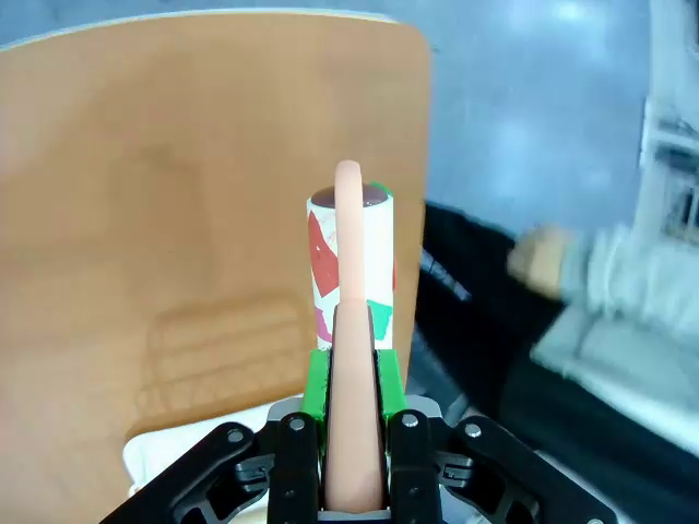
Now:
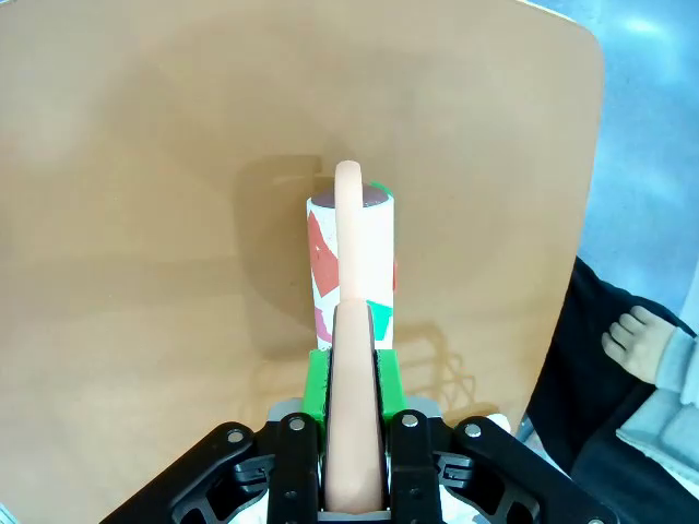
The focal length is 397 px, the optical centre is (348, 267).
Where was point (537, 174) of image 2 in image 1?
[371, 157]
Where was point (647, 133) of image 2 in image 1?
[563, 119]
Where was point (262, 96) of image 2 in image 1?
[134, 121]
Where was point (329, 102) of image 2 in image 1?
[182, 120]
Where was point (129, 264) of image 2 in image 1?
[51, 251]
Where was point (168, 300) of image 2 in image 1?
[80, 277]
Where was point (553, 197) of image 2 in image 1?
[391, 176]
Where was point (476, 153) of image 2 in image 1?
[308, 146]
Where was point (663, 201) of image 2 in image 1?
[586, 182]
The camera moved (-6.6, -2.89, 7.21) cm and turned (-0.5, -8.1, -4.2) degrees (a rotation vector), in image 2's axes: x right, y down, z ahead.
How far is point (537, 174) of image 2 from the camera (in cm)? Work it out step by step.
Match in image 1: (371, 157)
Lens distortion: too large to triangulate
Estimated depth ≈ 27.1 cm
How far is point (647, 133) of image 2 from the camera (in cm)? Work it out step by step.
Match in image 1: (563, 119)
Lens distortion: too large to triangulate
Estimated depth ≈ 134.5 cm
